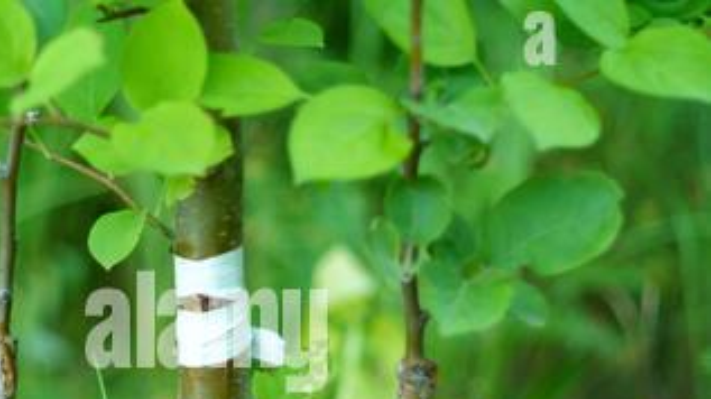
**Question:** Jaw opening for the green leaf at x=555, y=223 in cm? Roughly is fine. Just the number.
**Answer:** 4

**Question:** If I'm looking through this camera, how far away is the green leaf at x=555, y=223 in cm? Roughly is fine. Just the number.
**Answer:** 99

